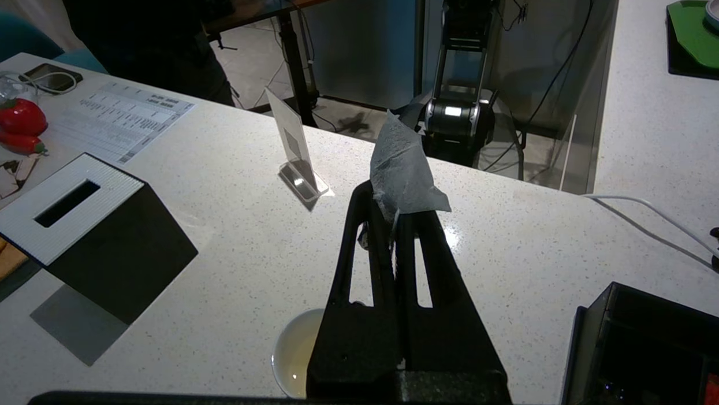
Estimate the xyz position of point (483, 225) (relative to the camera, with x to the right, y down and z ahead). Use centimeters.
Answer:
(18.1, 3.4, 54.6)

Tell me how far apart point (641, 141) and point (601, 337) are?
42.6 centimetres

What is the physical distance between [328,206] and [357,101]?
165.1 cm

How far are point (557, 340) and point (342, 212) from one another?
33.5 cm

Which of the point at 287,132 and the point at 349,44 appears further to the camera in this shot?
the point at 349,44

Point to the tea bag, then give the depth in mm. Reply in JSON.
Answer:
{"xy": [405, 172], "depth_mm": 122}

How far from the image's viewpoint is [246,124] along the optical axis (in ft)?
2.495

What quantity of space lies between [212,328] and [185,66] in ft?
2.648

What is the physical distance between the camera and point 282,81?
2418 mm

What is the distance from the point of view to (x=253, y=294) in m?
0.513

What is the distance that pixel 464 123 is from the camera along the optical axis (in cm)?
132.2

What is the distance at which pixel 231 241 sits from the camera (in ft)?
1.892

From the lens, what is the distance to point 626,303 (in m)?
0.357

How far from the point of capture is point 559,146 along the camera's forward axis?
1494mm

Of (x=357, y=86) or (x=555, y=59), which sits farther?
(x=357, y=86)

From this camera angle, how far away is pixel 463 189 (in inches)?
23.39

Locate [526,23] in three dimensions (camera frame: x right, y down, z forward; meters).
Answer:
(0.621, -0.664, 1.375)

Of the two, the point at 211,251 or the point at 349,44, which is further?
the point at 349,44
